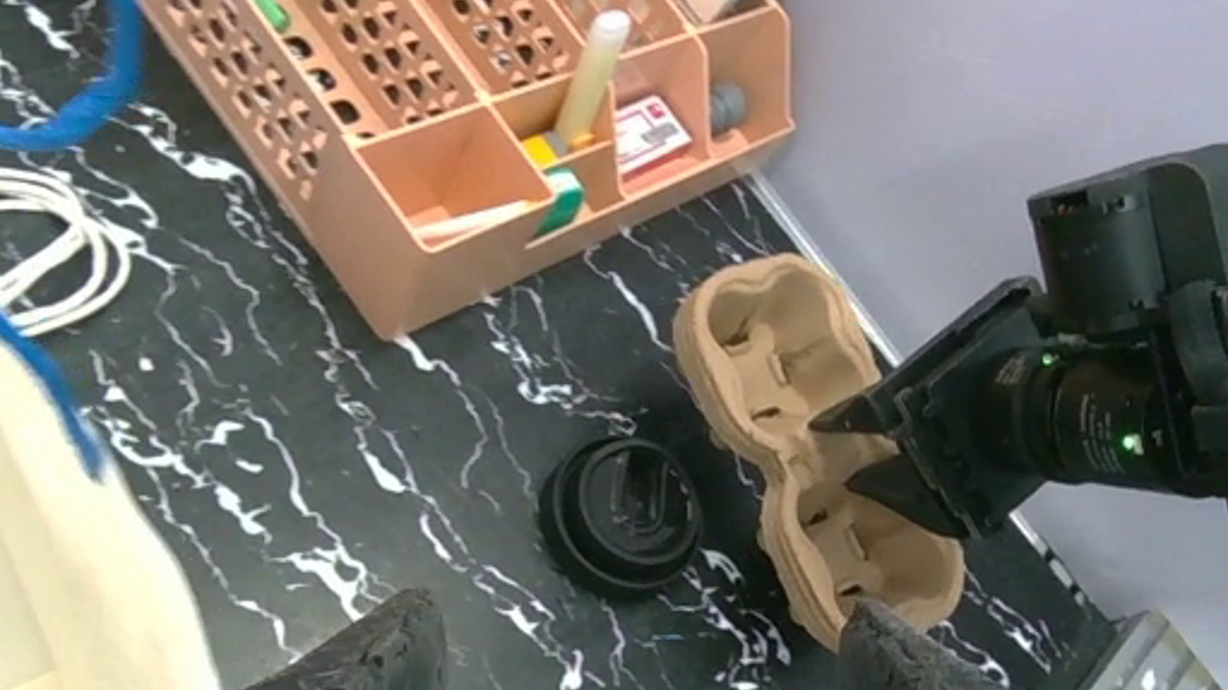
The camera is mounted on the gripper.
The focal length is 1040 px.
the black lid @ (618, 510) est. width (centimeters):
8.5
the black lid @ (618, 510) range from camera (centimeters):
54.5
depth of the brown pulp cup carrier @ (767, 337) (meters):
0.588
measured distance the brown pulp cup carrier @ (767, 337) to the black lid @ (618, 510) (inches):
5.3
